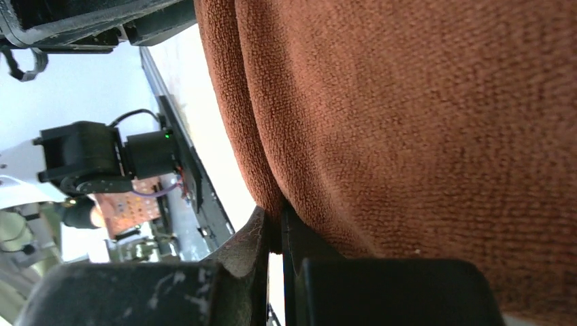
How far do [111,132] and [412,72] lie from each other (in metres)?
0.405

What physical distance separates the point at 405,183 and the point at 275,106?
0.056 m

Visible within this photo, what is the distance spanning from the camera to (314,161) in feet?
0.355

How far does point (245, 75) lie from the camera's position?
0.397 feet

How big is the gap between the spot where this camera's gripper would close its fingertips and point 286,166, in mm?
41

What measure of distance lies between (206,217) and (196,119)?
0.127 m

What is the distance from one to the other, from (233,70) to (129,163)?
0.321m

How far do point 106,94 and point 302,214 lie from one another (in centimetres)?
66.9

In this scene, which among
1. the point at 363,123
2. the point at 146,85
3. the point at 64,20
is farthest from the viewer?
the point at 146,85

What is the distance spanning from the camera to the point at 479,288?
0.033 metres

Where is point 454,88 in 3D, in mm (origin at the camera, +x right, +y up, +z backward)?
(38, 17, -67)

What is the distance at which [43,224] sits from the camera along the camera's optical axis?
0.764 meters

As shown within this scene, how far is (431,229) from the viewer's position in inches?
2.99

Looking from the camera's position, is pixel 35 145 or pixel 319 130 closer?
pixel 319 130

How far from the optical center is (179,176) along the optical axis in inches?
16.26

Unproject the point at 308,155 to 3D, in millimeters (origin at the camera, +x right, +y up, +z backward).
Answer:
(7, 4, -110)

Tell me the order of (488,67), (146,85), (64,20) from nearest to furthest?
(488,67) < (64,20) < (146,85)

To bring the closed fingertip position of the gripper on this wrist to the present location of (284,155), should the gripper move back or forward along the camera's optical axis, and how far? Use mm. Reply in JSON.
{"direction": "back", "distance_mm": 35}

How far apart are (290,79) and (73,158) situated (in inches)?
13.21

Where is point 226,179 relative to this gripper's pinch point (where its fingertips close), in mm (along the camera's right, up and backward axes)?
(-53, 7, -120)

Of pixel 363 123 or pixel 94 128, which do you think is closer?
pixel 363 123

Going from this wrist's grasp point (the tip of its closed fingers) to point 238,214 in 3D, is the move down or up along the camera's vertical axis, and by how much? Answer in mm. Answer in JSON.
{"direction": "down", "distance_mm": 24}

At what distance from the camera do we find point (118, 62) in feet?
1.966

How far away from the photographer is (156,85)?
51.5cm

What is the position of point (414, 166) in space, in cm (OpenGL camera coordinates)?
(3.4, 0.0, -8.0)

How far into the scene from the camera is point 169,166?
15.88 inches

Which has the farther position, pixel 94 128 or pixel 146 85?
pixel 146 85
